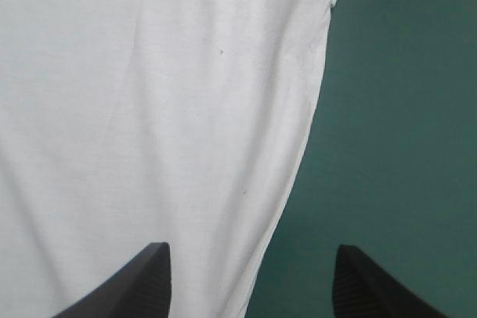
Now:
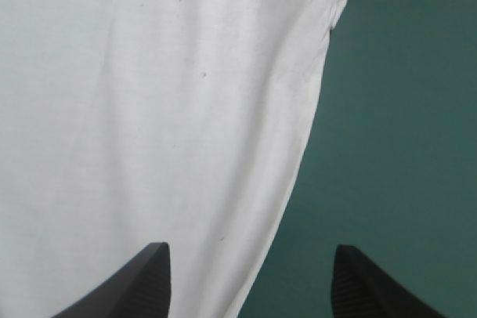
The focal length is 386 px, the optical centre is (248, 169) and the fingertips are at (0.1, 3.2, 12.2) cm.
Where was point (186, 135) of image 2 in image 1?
[208, 105]
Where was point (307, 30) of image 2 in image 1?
[310, 7]
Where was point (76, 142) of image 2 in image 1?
[112, 115]
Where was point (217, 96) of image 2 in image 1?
[233, 70]
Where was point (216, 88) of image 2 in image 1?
[232, 62]
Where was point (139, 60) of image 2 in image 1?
[164, 42]
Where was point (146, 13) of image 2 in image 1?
[169, 2]
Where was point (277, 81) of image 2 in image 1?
[286, 53]
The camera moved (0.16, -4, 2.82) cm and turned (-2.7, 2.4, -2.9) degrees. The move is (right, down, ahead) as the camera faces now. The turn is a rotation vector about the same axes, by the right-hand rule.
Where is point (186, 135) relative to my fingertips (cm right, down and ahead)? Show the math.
Same point in image 1: (208, 105)
Lens distortion: small
Corrected for the turn = (208, 105) rotated by (2.7, -2.4, 2.9) degrees = (195, 83)
Parallax in y = 83 - 135 = -52 px
Pixels from centre = 83 - 169 = -86 px
Depth = (focal length * move down - pixels from centre * move ahead) / parallax = (386 * (-4) - (-86) * 2.82) / (-52) = (-1544 - (-242.52)) / (-52) = -1301.48 / (-52) = 25.0 cm
Right of the camera = (x - centre x) * depth / focal length = (186 - 248) * 25.0 / 386 = -4.0 cm
Down from the camera = (y - centre y) * depth / focal length = (135 - 169) * 25.0 / 386 = -2.2 cm
From the fingertips = (right, down, depth) - fingertips = (-4.0, -2.2, 25.0) - (0.1, 3.2, 12.2) = (-4.1, -5.4, 12.8) cm
If I closed now, would that point be between the fingertips? no
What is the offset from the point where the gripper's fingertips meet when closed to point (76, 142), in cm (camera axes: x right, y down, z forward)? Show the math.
Same point in image 1: (112, 115)
Lens distortion: small
Corrected for the turn = (112, 115) rotated by (2.7, -2.4, 2.9) degrees = (96, 88)
Parallax in y = 88 - 142 = -54 px
Pixels from centre = 88 - 169 = -81 px
Depth = (focal length * move down - pixels from centre * move ahead) / parallax = (386 * (-4) - (-81) * 2.82) / (-54) = (-1544 - (-228.42)) / (-54) = -1315.58 / (-54) = 24.4 cm
Right of the camera = (x - centre x) * depth / focal length = (76 - 248) * 24.4 / 386 = -10.9 cm
Down from the camera = (y - centre y) * depth / focal length = (142 - 169) * 24.4 / 386 = -1.7 cm
From the fingertips = (right, down, depth) - fingertips = (-10.9, -1.7, 24.4) - (0.1, 3.2, 12.2) = (-11.0, -4.9, 12.2) cm
If I closed now, would that point be between the fingertips? no
